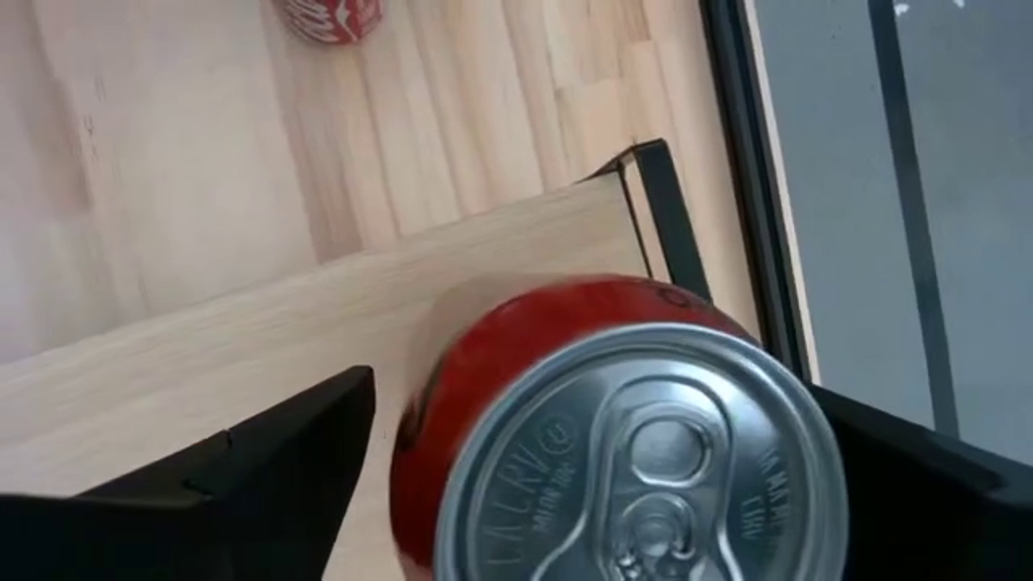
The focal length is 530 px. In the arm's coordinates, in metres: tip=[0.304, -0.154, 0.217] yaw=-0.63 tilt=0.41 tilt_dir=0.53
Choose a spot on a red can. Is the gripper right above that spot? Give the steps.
Red can: at (614, 436)
Spot straight below the gripper: (563, 384)
Gap right in the image ≈ -0.004 m
Gap up in the image ≈ -0.002 m
Image right, in the arm's axes = (cos(yaw), sin(yaw)) = (cos(-0.63), sin(-0.63)) = (0.808, -0.589)
Image up, in the arm's axes = (-sin(yaw), cos(yaw)) = (0.589, 0.808)
Move = gap right × image right + gap up × image up = -0.004 × (0.808, -0.589) + (-0.002) × (0.589, 0.808) = (-0.004, 0.001) m
Target = tip + move = (0.304, -0.154) + (-0.004, 0.001) = (0.300, -0.153) m
Length of the move = √((-0.004)² + 0.001²) = 0.004 m
Lined up (within 0.02 m)? 0.004 < 0.02, so yes
